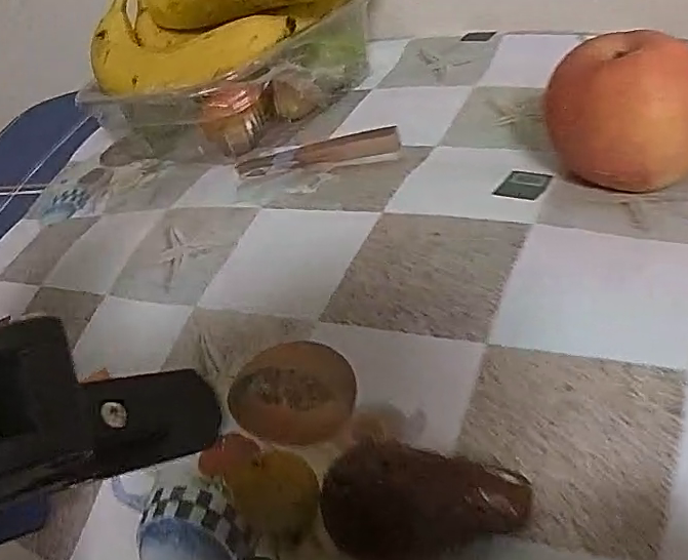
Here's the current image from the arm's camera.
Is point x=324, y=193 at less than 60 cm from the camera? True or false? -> True.
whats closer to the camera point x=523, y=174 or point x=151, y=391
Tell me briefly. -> Looking at point x=523, y=174 and point x=151, y=391, what sits nearer the lens is point x=151, y=391.
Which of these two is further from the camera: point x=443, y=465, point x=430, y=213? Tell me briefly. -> For point x=443, y=465 versus point x=430, y=213, the deeper object is point x=430, y=213.
